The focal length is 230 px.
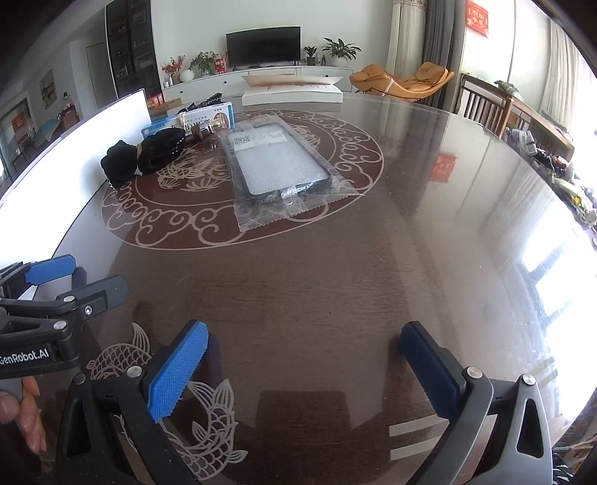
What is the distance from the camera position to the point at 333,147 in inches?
9.61

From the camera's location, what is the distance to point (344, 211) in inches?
6.79

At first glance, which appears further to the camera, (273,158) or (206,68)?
(206,68)

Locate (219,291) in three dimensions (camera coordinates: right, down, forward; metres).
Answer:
(-0.049, 0.021, 0.129)

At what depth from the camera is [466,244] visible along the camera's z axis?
0.502 feet

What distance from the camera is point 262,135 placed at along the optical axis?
240mm

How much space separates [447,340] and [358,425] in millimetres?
69

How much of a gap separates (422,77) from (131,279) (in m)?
2.47

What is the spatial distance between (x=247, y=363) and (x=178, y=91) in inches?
129.72

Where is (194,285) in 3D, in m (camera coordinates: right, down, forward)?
(-0.067, 0.018, 0.132)

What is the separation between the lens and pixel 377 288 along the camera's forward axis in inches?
5.14

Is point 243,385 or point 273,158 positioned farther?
point 273,158

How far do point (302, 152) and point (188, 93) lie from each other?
10.075ft

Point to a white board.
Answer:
(75,149)

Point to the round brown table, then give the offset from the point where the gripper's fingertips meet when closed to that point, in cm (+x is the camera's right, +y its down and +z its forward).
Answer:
(336, 280), offset (1.9, -2.2, 0.5)

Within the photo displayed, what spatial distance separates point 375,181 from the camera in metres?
0.20

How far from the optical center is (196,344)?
95 millimetres

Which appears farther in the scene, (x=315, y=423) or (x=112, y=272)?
(x=112, y=272)

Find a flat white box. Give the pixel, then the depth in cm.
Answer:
(291,91), 37.0 cm

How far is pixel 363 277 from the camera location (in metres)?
0.14

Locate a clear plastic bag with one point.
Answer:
(278, 168)
